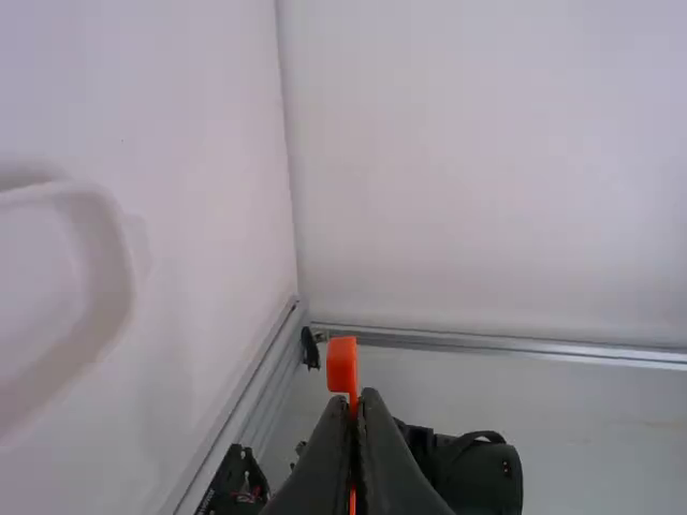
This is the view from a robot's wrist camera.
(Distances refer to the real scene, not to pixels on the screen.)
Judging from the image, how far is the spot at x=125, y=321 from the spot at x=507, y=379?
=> about 90.2 cm
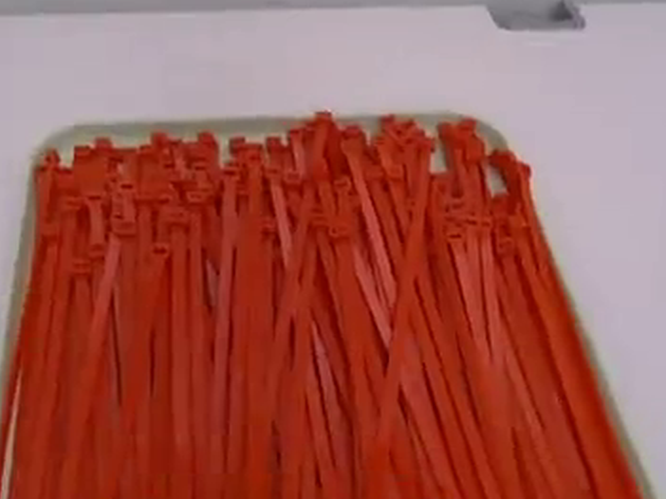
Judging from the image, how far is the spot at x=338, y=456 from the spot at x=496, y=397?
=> about 7.2 cm
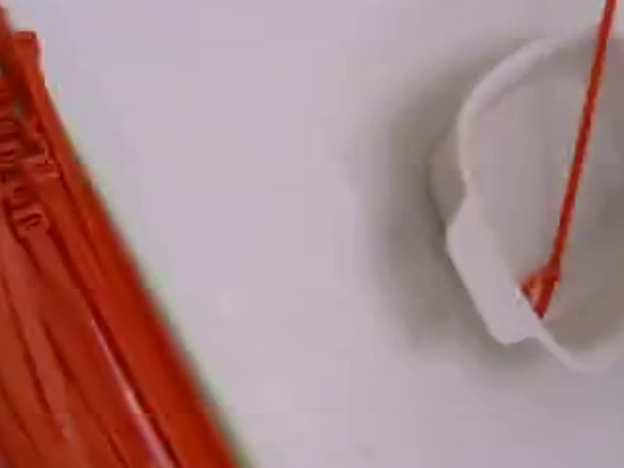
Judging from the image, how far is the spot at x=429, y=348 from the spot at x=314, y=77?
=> about 12.7 cm
